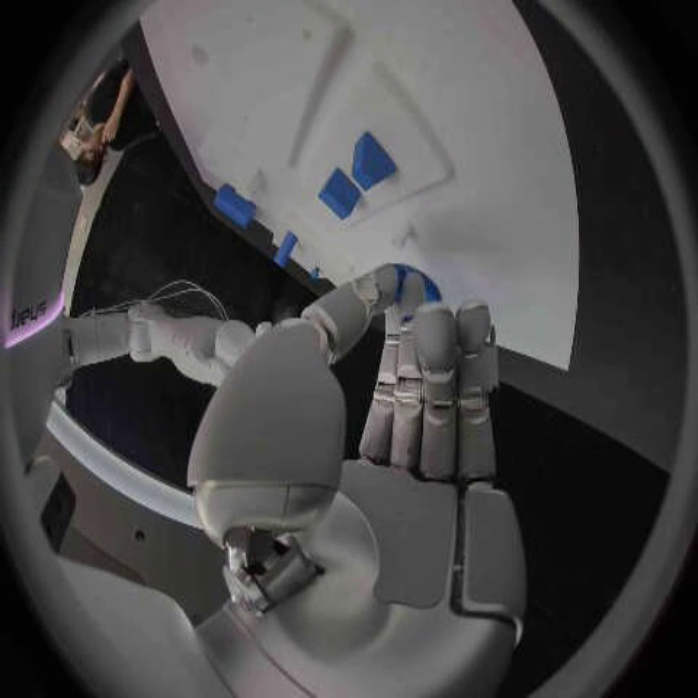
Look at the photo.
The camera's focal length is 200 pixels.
What's the camera depth reading for the spot at pixel (479, 290), in centimeters? No need to be exact. Answer in JSON. Answer: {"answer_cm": 13}
what is distance of the spot at pixel (332, 218) to the camera
Answer in centimeters. No need to be exact. Answer in JSON. Answer: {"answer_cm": 17}
What is the true 3D distance from the spot at pixel (451, 199) to the spot at pixel (419, 140), in centimeters? No need to be exact. Answer in JSON. Answer: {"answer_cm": 3}
What's the range from the camera to the spot at pixel (509, 300), in centimeters? No need to be exact. Answer in JSON. Answer: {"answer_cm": 11}
Can you tell me whether the spot at pixel (419, 140) or the spot at pixel (451, 199) is closer to the camera? Answer in JSON. Answer: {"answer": "spot at pixel (419, 140)"}
Work out which of the spot at pixel (508, 256) and the spot at pixel (258, 169) is closer to the camera. Answer in JSON. Answer: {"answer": "spot at pixel (508, 256)"}
